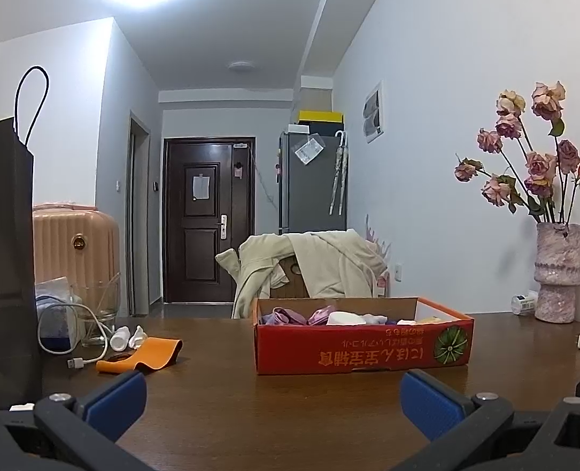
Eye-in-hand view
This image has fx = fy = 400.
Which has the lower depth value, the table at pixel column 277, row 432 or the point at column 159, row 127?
table at pixel column 277, row 432

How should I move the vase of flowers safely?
Hold the vase firmly around its body with both hands and keep it upright so the flowers don't tip it over.

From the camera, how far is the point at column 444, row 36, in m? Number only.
1.5

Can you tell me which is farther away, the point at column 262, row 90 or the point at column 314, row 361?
point at column 262, row 90

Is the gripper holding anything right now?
No, nothing; its jaws are empty.

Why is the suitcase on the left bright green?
The suitcase isn't green; it's a pinkish peach colour.

